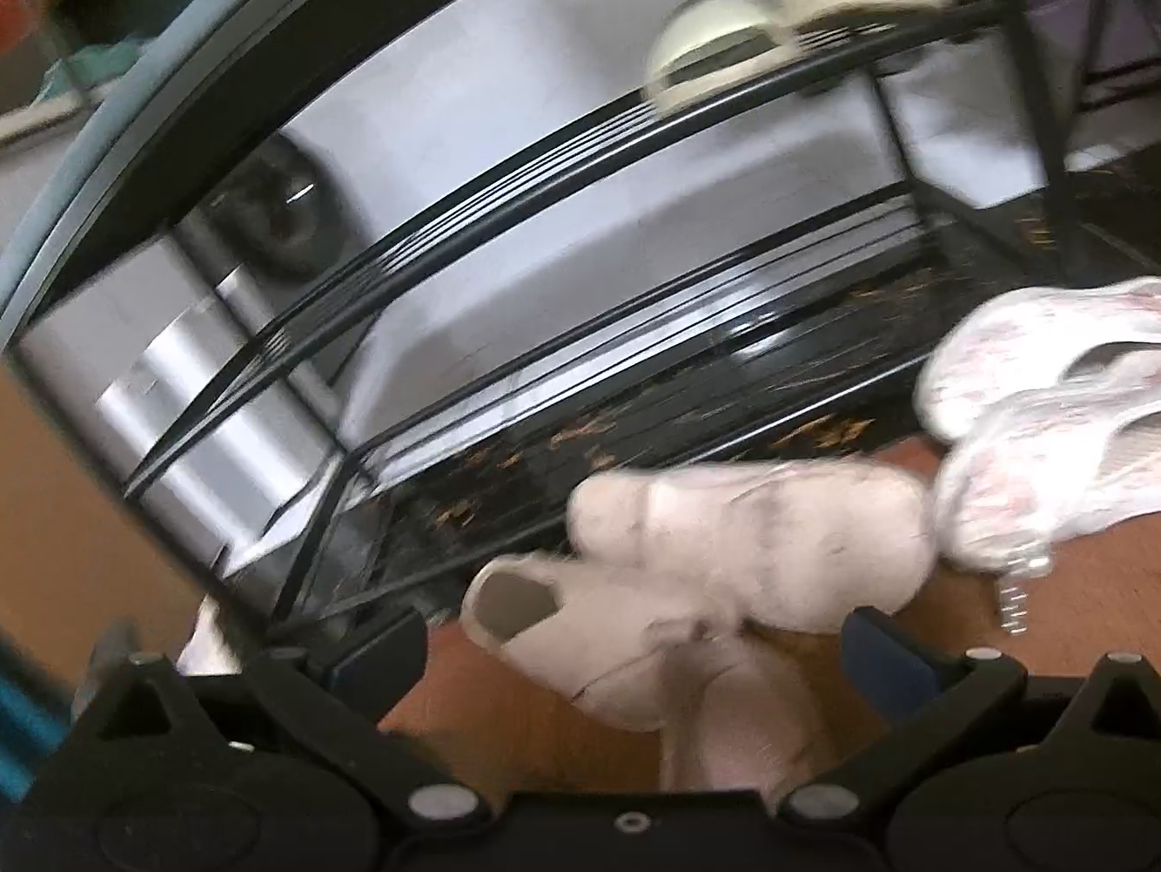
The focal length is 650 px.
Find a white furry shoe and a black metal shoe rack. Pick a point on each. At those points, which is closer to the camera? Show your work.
White furry shoe: at (803, 541), depth: about 33.7 cm
Black metal shoe rack: at (251, 53), depth: about 27.2 cm
Compare the depths: 27.2 < 33.7
Closer to the camera: black metal shoe rack
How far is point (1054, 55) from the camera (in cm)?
79.0
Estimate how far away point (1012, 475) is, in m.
0.26
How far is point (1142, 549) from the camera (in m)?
0.27
